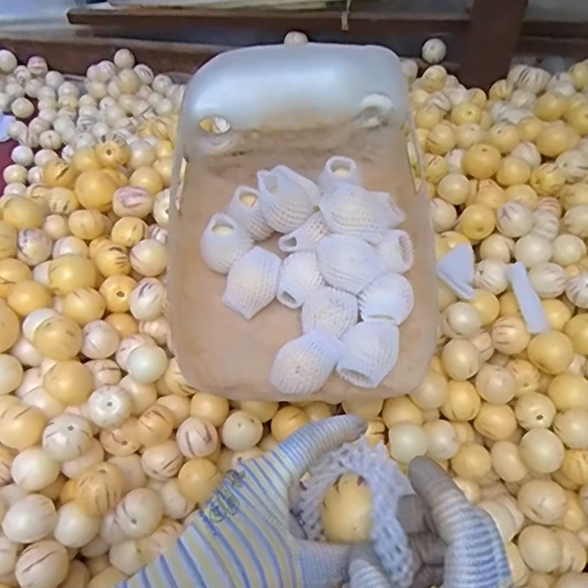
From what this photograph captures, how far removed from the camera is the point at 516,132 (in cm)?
94.8

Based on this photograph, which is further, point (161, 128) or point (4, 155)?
point (4, 155)

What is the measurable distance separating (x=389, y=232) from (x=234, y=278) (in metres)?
0.226

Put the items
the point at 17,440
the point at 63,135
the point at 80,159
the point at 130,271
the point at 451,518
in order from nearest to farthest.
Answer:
the point at 451,518, the point at 17,440, the point at 130,271, the point at 80,159, the point at 63,135

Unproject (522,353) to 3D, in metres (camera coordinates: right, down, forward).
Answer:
(0.338, 0.088, 0.796)

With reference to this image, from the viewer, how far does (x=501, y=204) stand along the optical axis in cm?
87.3

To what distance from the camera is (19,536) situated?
2.082 ft

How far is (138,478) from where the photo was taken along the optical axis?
733 mm

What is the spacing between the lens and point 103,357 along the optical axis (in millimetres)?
768

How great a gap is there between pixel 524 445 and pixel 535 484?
56mm

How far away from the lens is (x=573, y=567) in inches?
28.21

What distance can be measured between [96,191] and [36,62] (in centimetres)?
99.8

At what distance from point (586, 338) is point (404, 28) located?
0.909m

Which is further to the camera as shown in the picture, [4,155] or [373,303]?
[4,155]

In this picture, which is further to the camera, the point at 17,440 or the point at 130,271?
the point at 130,271

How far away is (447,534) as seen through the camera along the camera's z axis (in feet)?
0.822

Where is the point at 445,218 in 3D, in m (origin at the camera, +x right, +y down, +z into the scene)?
(0.264, -0.132, 0.939)

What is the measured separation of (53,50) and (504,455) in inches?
65.54

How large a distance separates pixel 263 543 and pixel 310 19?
135.5 centimetres

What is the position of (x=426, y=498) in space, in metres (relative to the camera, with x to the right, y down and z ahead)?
(0.065, 0.100, 0.262)

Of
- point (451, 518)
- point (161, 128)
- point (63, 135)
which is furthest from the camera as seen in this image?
point (63, 135)

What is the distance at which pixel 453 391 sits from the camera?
78.9 centimetres

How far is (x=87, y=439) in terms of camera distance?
0.680 metres
